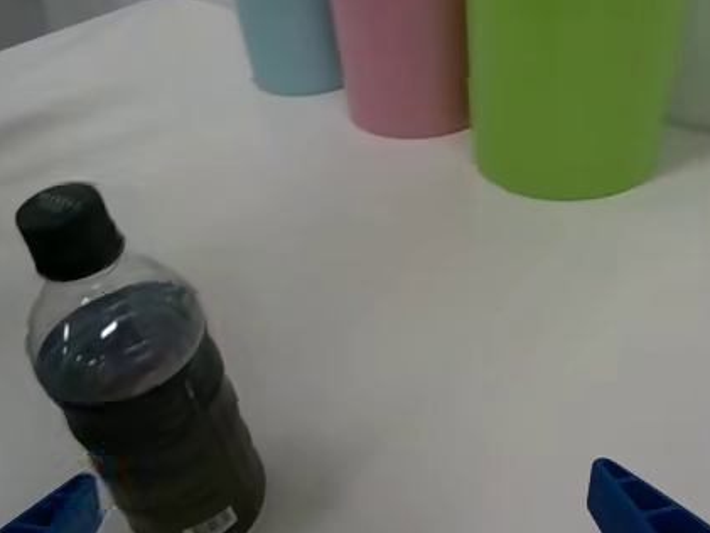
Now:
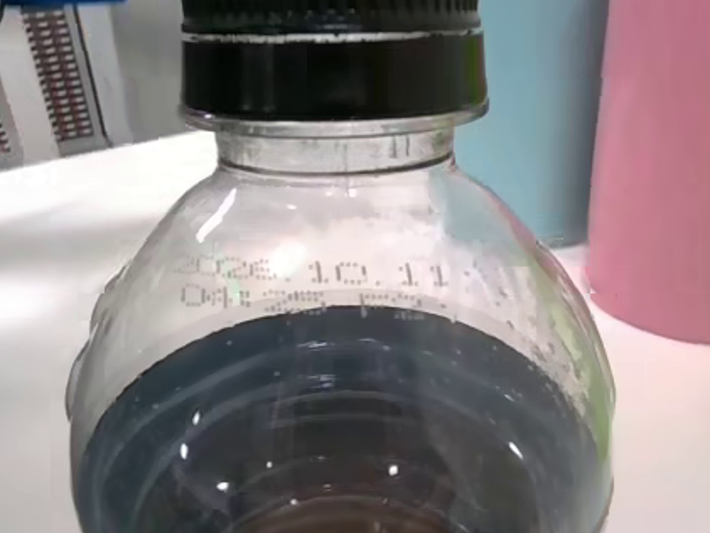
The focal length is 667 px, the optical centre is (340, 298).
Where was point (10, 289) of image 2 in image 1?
out of view
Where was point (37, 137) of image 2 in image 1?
out of view
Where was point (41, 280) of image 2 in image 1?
out of view
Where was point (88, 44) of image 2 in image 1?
out of view
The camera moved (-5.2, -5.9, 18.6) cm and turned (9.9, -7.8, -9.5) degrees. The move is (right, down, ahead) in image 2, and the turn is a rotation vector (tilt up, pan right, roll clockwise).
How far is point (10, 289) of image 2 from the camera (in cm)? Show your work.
Same point in image 1: out of view, so can't triangulate
Estimated depth ~ 59.0 cm
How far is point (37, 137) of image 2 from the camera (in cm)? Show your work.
Same point in image 1: out of view, so can't triangulate
Estimated depth ~ 134.1 cm
